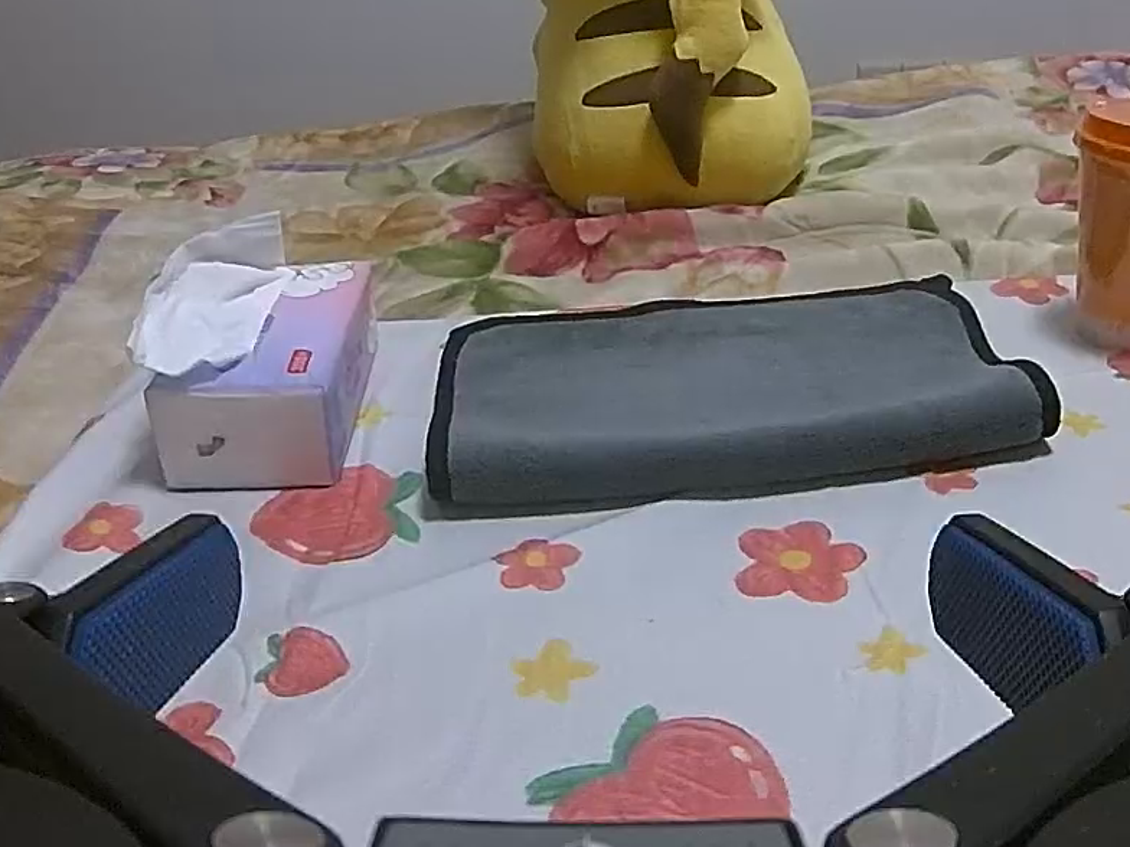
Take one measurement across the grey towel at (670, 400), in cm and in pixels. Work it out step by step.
Real size: about 29.8 cm
Edge pixels: (431, 422), (1040, 367)
Apparent size = sqrt((1040 - 431)^2 + (422 - 367)^2) = 611 px
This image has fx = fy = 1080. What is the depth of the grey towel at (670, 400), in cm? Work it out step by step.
Depth = focal length * real size / apparent size = 1080 * 29.8 / 611 = 52.7 cm
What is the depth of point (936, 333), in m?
0.587
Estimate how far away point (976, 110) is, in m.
1.059
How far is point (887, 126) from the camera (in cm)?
103.7
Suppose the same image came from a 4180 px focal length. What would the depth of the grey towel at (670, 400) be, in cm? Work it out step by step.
Depth = focal length * real size / apparent size = 4180 * 29.8 / 611 = 203.9 cm
